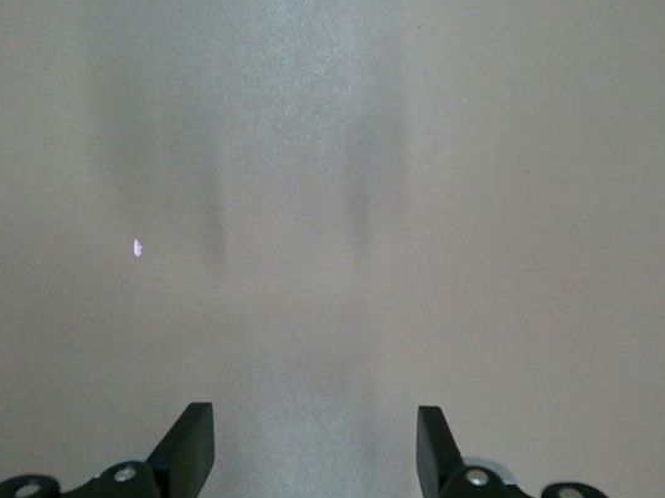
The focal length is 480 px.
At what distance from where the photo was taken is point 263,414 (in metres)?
0.250

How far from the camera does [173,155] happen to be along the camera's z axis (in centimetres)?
23.8

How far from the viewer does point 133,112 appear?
23.5cm

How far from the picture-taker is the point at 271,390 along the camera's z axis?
0.250m

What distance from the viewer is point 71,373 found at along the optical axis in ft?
0.785

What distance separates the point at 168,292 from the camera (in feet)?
0.792

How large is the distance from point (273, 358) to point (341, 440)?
2.30 inches

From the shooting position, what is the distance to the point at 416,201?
9.88 inches

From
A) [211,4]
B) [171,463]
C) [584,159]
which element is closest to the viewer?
[171,463]

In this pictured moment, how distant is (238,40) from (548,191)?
0.587 ft

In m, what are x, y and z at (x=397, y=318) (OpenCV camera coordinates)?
(0.035, 0.037, 0.254)

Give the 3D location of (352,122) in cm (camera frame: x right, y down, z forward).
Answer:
(1.0, -6.4, 24.5)

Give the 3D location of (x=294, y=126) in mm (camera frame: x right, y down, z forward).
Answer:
(-19, -61, 242)

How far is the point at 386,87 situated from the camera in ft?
0.806

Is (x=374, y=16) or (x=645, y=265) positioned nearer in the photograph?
(x=374, y=16)

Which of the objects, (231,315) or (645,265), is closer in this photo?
(231,315)

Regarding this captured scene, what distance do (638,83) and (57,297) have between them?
1.062 feet

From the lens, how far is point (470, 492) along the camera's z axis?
104 mm

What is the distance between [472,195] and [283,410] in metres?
0.151

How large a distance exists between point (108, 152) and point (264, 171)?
0.075 m

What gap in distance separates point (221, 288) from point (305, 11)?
0.472ft

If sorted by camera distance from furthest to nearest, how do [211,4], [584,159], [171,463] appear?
[584,159] > [211,4] > [171,463]
